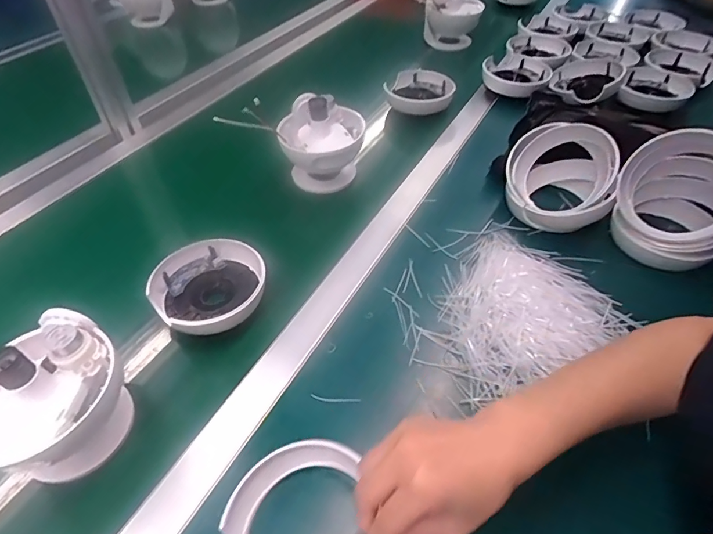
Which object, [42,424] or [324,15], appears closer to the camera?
[42,424]

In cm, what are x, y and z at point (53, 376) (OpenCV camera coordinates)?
(-23.9, 8.7, 35.7)

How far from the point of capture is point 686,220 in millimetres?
574

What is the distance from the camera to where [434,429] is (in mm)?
291

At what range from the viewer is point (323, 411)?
41.0 cm

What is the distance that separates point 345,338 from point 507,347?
0.159 metres

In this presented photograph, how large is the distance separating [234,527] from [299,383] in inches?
5.05

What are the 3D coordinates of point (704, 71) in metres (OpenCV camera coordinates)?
(0.590, -0.331, 0.767)

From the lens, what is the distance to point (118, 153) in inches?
29.32

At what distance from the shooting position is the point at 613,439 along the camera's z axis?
13.33 inches

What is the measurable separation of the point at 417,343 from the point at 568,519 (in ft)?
0.619

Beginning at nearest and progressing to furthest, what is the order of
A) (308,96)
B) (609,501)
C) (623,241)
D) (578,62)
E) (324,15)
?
(609,501) < (623,241) < (308,96) < (578,62) < (324,15)

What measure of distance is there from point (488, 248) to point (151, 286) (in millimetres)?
377

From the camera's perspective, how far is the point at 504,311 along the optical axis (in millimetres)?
465

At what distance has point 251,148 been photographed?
86.0 cm

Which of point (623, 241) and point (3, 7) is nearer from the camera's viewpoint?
point (623, 241)

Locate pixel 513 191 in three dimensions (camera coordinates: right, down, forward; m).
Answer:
(0.197, -0.095, 0.569)

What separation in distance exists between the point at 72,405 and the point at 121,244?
595 mm

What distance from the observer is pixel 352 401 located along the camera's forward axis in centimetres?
41.3

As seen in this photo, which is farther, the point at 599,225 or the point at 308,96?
the point at 308,96

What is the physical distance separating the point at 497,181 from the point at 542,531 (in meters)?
0.439

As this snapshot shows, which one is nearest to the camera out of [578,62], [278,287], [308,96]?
[308,96]

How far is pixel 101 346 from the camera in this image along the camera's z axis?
0.374m
